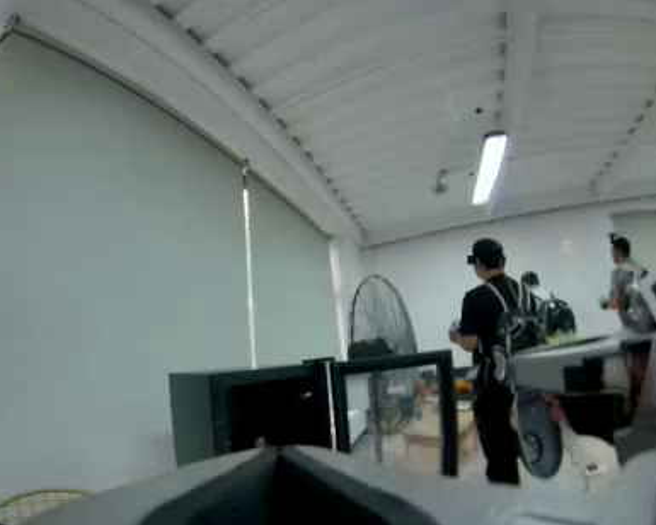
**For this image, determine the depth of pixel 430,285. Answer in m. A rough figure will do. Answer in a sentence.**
Pixel 430,285 appears at a camera distance of 3.77 meters.

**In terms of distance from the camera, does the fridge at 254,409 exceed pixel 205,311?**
No

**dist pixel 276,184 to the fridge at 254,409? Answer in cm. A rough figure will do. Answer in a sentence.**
A straight line from pixel 276,184 to the fridge at 254,409 would be 202 centimeters long.

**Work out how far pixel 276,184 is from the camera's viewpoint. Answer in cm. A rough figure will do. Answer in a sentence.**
Seen from the camera, pixel 276,184 lies at a depth of 236 centimeters.

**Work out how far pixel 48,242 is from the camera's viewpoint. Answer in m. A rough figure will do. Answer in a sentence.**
Pixel 48,242 sits 0.60 meters from the camera.

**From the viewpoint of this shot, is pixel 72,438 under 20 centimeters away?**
No

